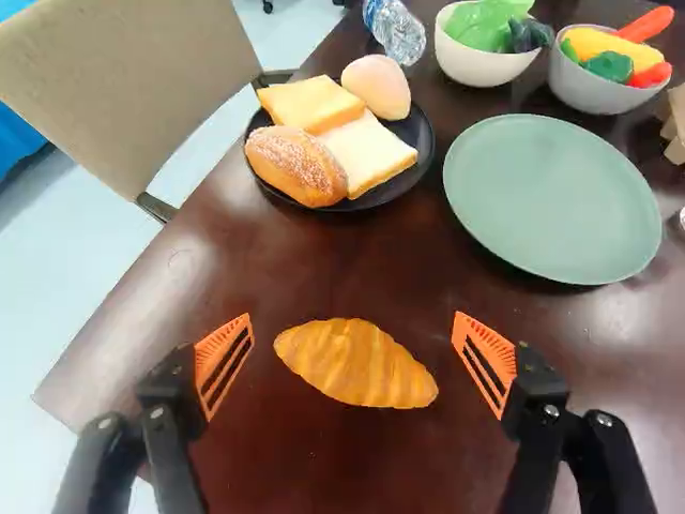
The range from the camera to the green plate seen at [553, 199] is 32.1 cm.
For the tan chair seen at [128, 86] versus the table seen at [278, 455], the deeper object is the tan chair.
From where the picture was taken, the croissant seen at [353, 363] is about 20.1 cm away.
Point [459, 198] appears at a camera distance of 31.3 cm.
The range from the camera to point [423, 282] is 28.0 cm.
Of point [547, 148] and point [521, 81], the one sitting further away is point [521, 81].
Straight-line distance, the table seen at [278, 455] to the tan chair seen at [128, 86]: 61.4 cm.
The camera is separated from point [564, 290] by 27.5 cm.
